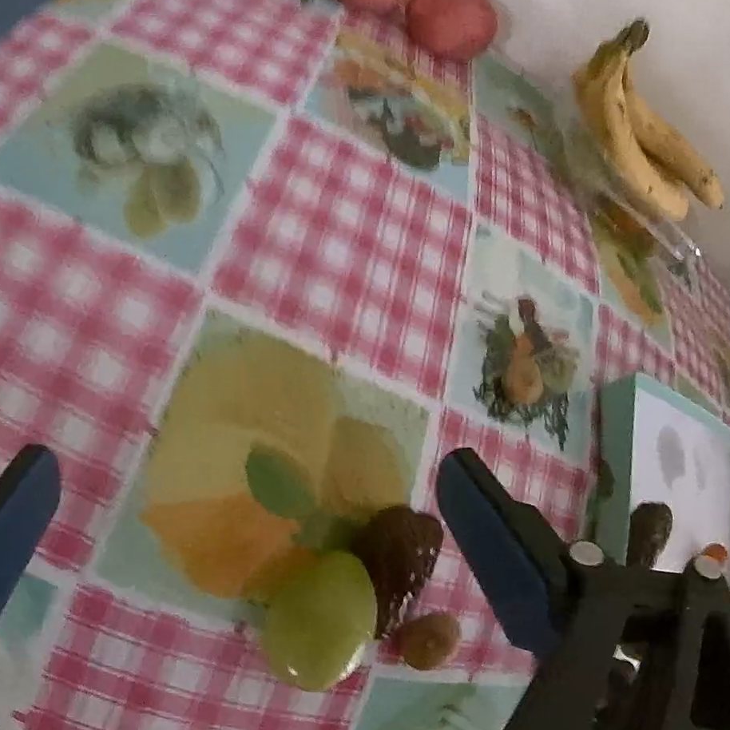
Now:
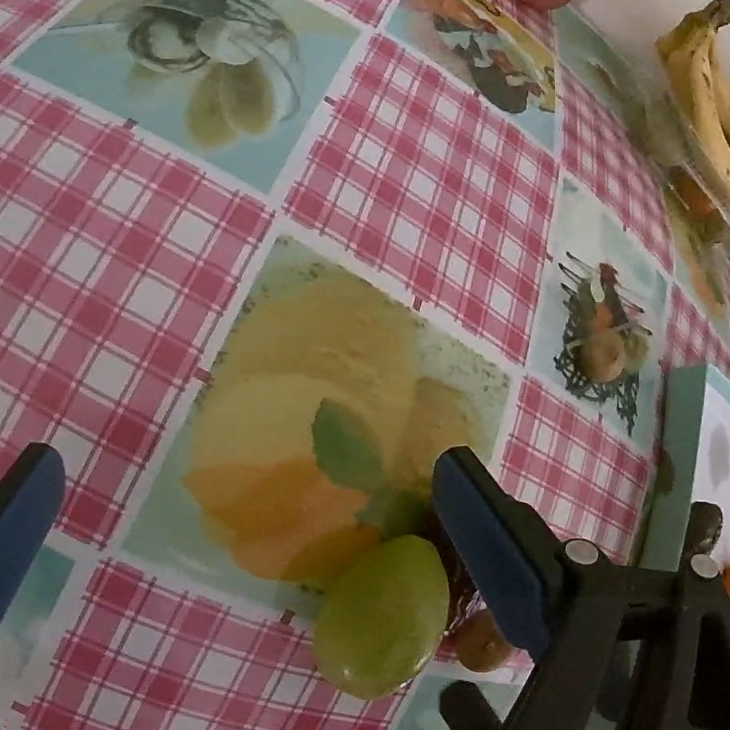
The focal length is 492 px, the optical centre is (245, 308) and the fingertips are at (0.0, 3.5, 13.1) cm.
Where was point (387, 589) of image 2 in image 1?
[323, 600]
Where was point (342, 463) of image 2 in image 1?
[278, 496]
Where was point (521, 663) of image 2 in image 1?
[474, 662]
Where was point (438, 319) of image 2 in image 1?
[354, 367]
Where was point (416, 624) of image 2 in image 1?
[351, 630]
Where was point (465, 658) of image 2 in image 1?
[411, 660]
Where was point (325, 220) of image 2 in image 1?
[248, 291]
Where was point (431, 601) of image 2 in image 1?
[362, 608]
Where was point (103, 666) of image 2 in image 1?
[87, 676]
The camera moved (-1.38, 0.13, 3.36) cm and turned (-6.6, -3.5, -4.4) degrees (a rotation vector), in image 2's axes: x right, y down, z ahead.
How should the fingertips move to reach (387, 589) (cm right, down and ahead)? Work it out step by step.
Match in image 1: (323, 600)
Lens distortion: too large to triangulate
Estimated depth: about 11.7 cm
Right of the camera: about 3.9 cm
Down from the camera: about 7.8 cm
Offset = (right, down, depth) - fingertips = (3.9, 7.8, 11.7) - (0.0, 3.5, 13.1) = (3.9, 4.3, -1.4) cm
Between the fingers? no
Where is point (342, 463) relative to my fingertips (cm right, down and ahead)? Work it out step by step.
Match in image 1: (278, 496)
Lens distortion: too large to triangulate
Estimated depth: about 15.4 cm
Right of the camera: about 3.2 cm
Down from the camera: about 5.1 cm
Offset = (right, down, depth) - fingertips = (3.2, 5.1, 15.4) - (0.0, 3.5, 13.1) = (3.2, 1.6, 2.3) cm
Between the fingers? no
